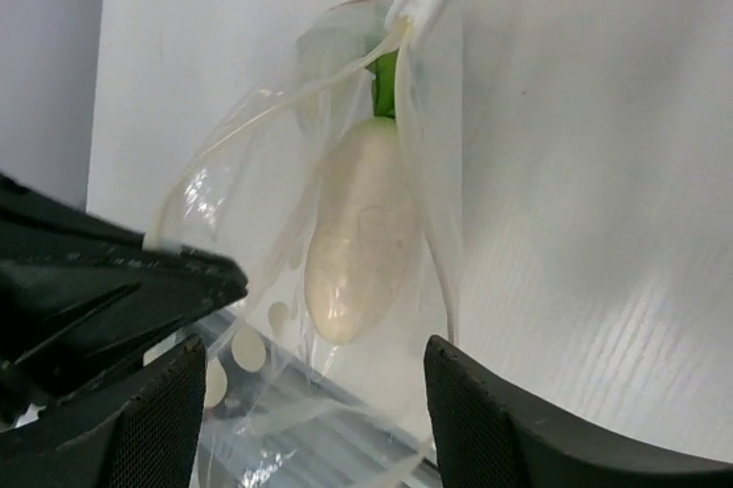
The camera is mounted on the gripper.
### How should I move, left or right, to get my gripper in line with the radish?
Right, that's it.

### Still short of the radish after the jaws advance 19cm straight ahead? Write 1 for yes and 0 for no.
0

